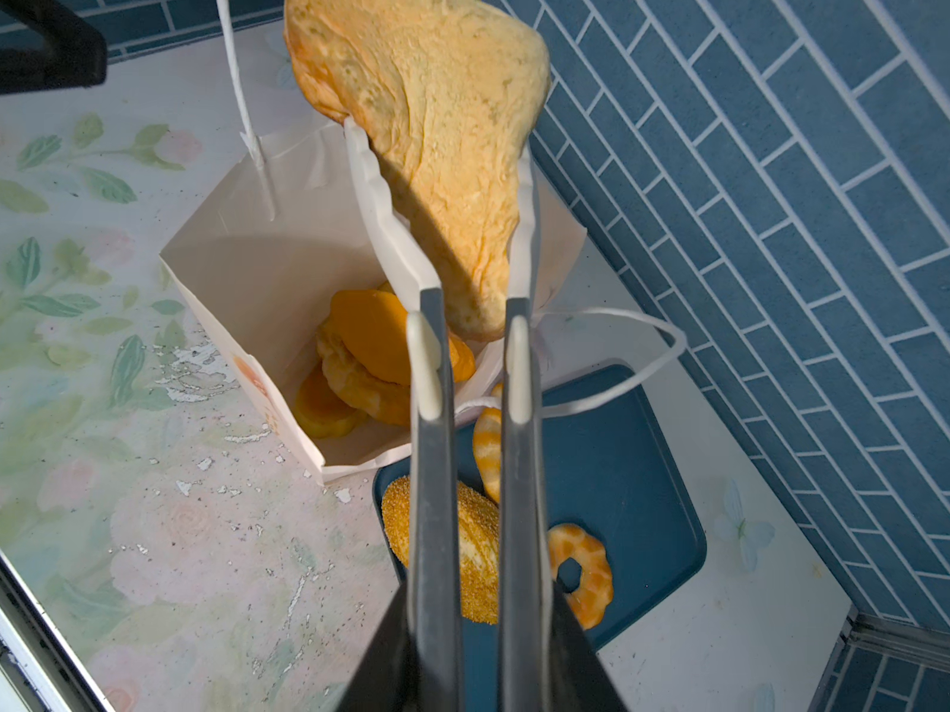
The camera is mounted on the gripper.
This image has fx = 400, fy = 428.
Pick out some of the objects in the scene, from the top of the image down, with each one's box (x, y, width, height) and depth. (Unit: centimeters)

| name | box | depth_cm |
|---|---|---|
| blue tray | [373, 365, 334, 345] | 52.6 |
| crumb-coated bread roll | [381, 477, 118, 148] | 39.3 |

